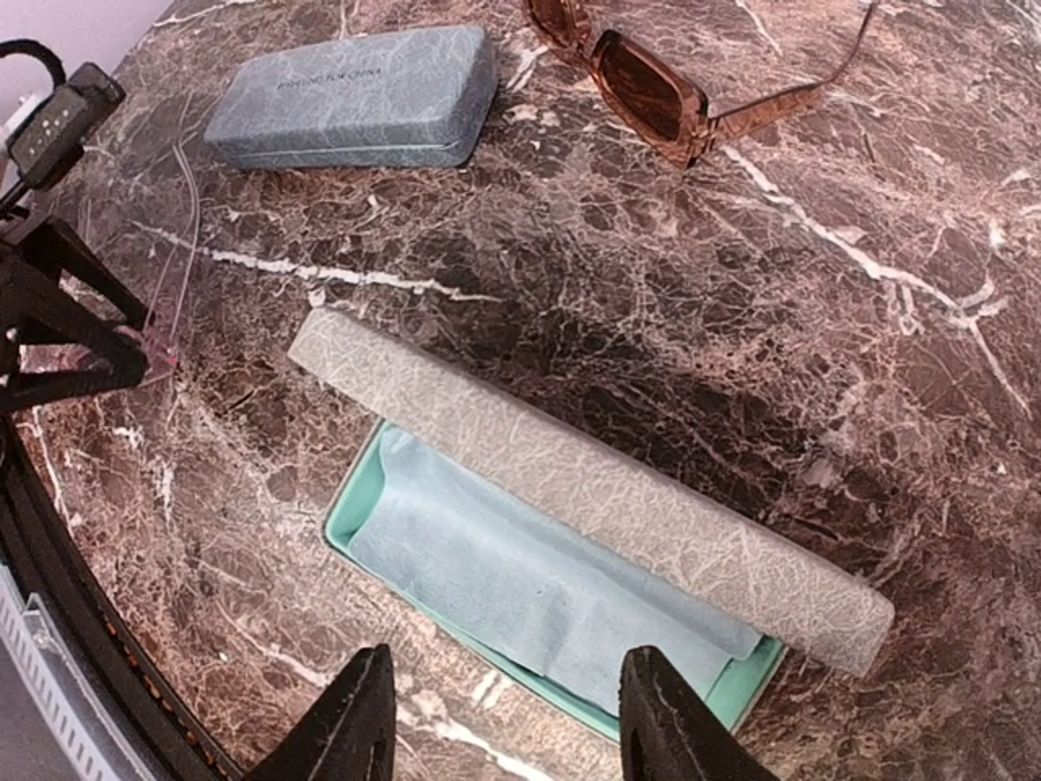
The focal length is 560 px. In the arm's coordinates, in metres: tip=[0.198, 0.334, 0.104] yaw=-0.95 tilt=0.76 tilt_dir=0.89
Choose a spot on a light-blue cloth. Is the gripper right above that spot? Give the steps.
Light-blue cloth: at (537, 593)
Where the gripper would land: (573, 618)
Error right in the picture ≈ -0.012 m
Error up in the picture ≈ 0.009 m
Picture right, in the arm's axes = (cos(yaw), sin(yaw)) = (cos(-0.95), sin(-0.95)) = (0.582, -0.813)
Picture up, in the arm's axes = (-sin(yaw), cos(yaw)) = (0.813, 0.582)
Move = error right × picture right + error up × picture up = -0.012 × (0.582, -0.813) + 0.009 × (0.813, 0.582) = (0.000, 0.015) m
Target = tip + move = (0.198, 0.334) + (0.000, 0.015) = (0.198, 0.349) m
Length of the move = √(0.000² + 0.015²) = 0.015 m
Lined up (within 0.02 m)? 0.015 < 0.02, so yes
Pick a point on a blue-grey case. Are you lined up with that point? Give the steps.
Blue-grey case: at (392, 98)
Where the gripper would land: (573, 618)
Error right in the picture ≈ -0.067 m
Error up in the picture ≈ 0.211 m
Picture right, in the arm's axes = (cos(yaw), sin(yaw)) = (cos(-0.95), sin(-0.95)) = (0.582, -0.813)
Picture up, in the arm's axes = (-sin(yaw), cos(yaw)) = (0.813, 0.582)
Move = error right × picture right + error up × picture up = -0.067 × (0.582, -0.813) + 0.211 × (0.813, 0.582) = (0.133, 0.177) m
Target = tip + move = (0.198, 0.334) + (0.133, 0.177) = (0.331, 0.511) m
Length of the move = √(0.133² + 0.177²) = 0.221 m
Lined up (within 0.02 m)? 0.221 ≥ 0.02, so no
